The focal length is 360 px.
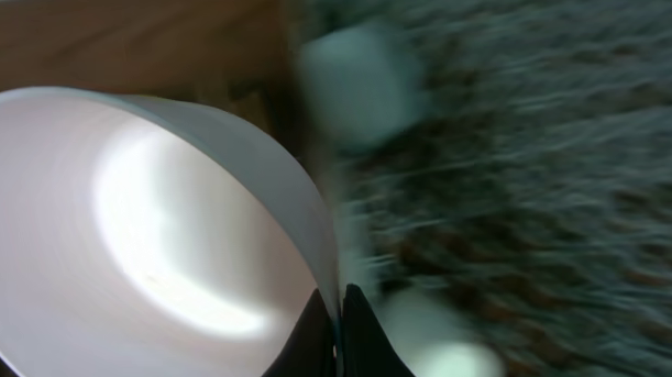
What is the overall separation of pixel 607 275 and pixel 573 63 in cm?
24.6

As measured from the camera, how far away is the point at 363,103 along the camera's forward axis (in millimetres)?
415

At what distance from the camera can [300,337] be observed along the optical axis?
0.066 metres

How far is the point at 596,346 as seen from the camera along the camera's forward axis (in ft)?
1.178

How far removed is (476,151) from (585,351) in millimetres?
229

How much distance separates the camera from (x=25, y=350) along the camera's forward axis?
0.119 meters

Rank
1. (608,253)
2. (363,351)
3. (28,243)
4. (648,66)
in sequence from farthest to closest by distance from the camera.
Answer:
1. (648,66)
2. (608,253)
3. (28,243)
4. (363,351)

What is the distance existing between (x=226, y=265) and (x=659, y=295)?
44.6 centimetres

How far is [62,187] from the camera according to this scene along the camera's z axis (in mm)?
125

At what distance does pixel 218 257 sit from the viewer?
0.470 feet

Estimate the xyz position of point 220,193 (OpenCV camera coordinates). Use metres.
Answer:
(-0.045, 0.002, 0.137)

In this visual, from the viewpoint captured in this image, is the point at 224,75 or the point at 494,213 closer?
the point at 494,213

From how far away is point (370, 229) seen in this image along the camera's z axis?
1.250 feet

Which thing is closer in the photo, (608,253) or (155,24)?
(608,253)

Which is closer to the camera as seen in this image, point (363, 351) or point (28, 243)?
point (363, 351)

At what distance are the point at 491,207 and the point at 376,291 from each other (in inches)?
6.08

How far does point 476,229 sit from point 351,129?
6.90 inches

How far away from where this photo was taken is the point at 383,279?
0.370 meters

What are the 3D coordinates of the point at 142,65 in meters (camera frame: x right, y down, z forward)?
(-0.236, -0.150, 0.428)

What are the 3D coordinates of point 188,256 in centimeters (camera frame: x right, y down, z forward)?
(-6.0, 2.8, 14.4)

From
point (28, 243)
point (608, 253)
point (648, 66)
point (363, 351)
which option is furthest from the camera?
point (648, 66)

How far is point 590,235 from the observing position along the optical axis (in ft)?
1.254

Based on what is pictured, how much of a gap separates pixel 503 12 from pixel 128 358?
1.648ft
